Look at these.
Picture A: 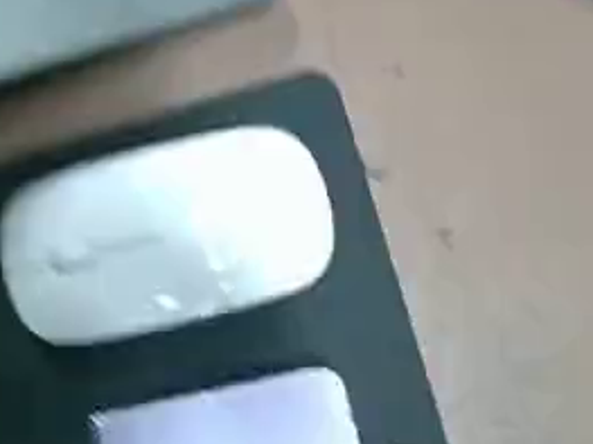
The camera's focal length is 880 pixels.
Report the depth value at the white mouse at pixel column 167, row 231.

The estimated depth of the white mouse at pixel column 167, row 231 from the camera is 285 mm.

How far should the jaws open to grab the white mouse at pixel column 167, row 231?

The breadth of the white mouse at pixel column 167, row 231 is about 59 mm.

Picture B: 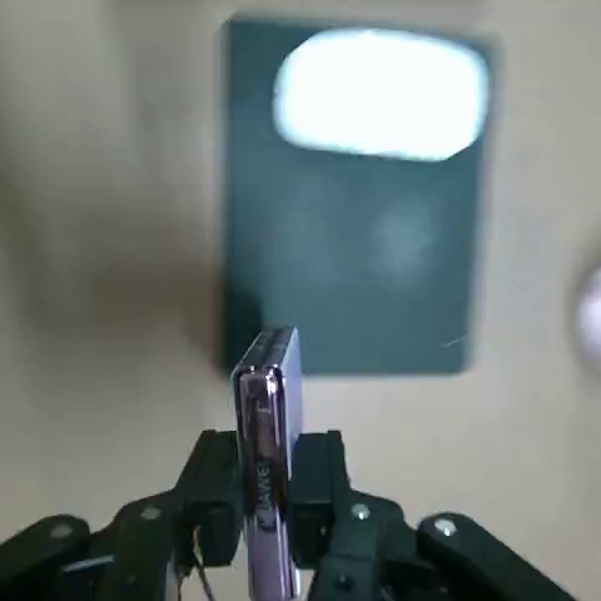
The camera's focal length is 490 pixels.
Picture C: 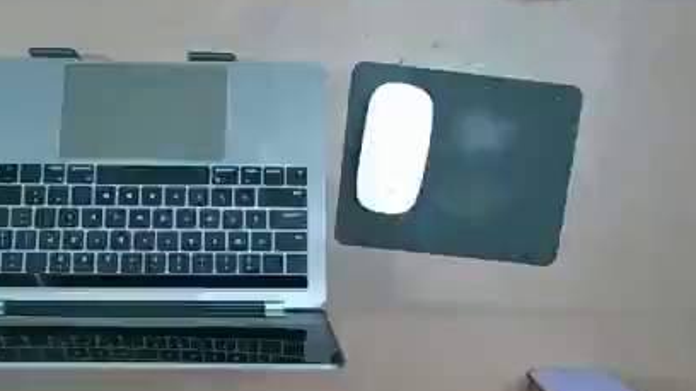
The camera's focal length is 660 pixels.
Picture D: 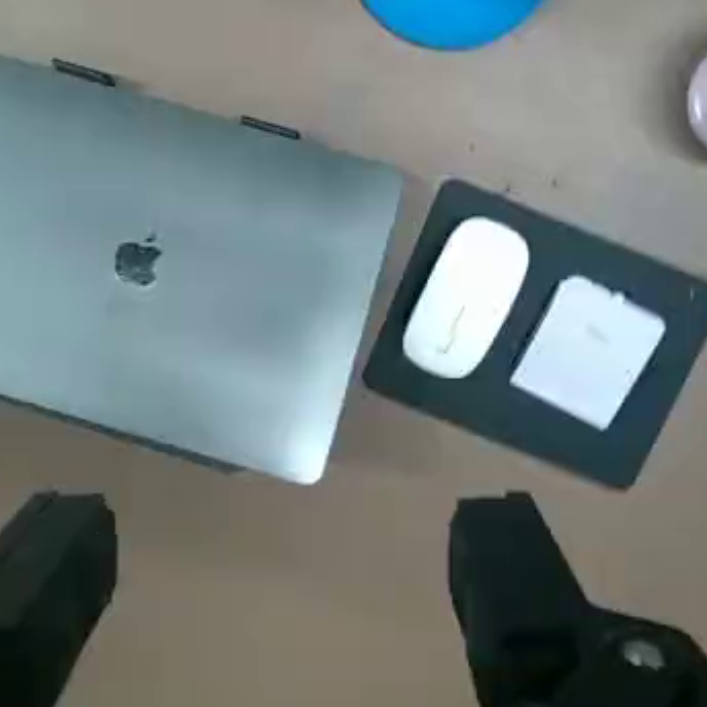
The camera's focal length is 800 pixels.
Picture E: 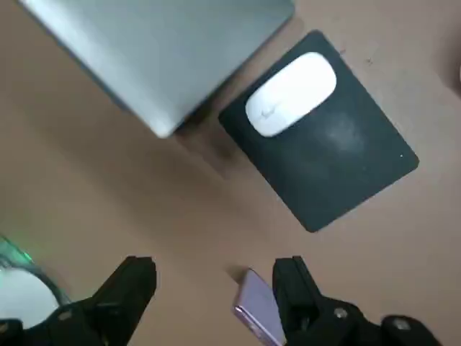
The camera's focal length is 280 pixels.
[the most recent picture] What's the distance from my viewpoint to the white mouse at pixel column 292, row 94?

The scene depth at the white mouse at pixel column 292, row 94 is 324 mm.

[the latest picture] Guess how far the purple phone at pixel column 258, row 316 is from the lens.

The scene depth at the purple phone at pixel column 258, row 316 is 342 mm.

